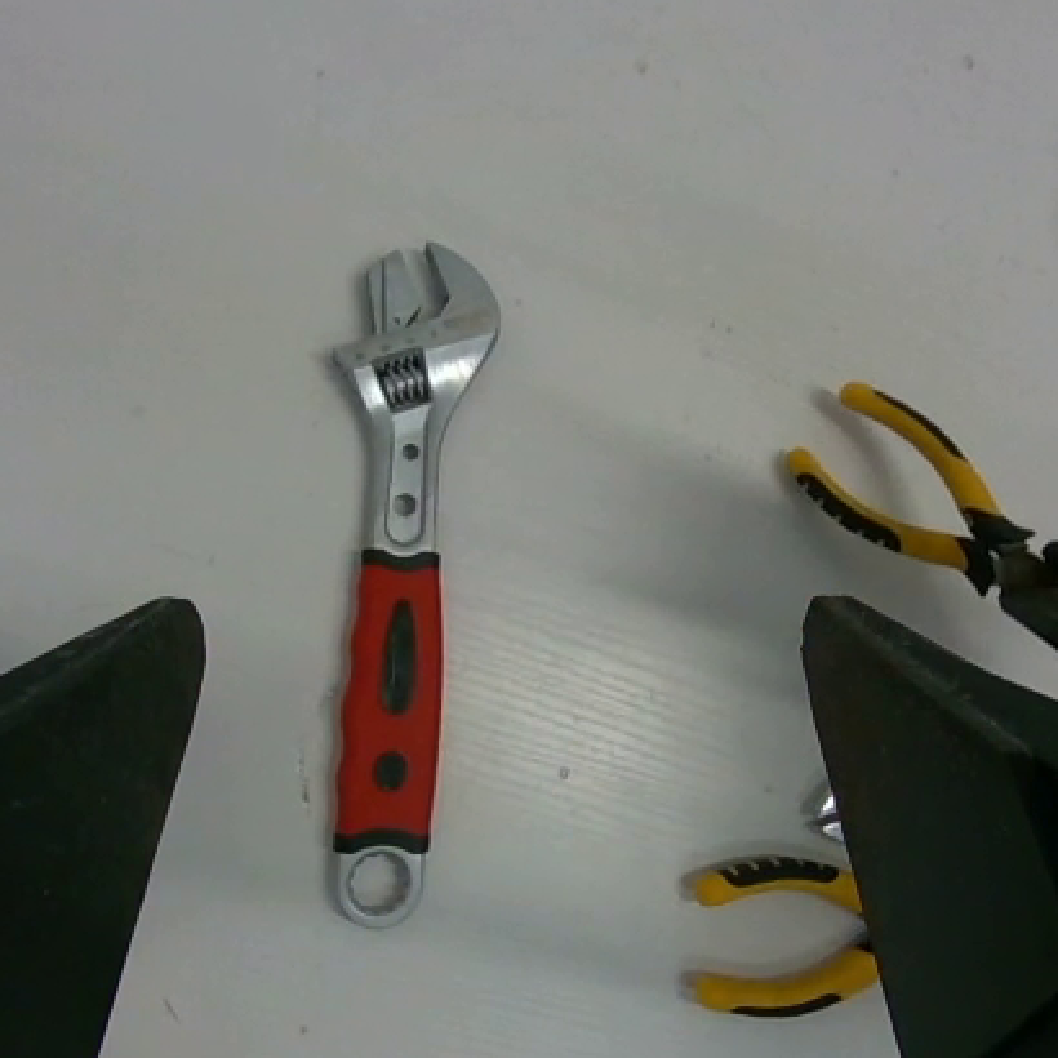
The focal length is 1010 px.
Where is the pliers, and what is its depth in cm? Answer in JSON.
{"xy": [845, 976], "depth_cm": 38.9}
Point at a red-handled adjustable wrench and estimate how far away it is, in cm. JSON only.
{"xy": [419, 357], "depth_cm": 38.6}
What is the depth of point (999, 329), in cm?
47.8
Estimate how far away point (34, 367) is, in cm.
36.2
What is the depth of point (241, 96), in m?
0.402
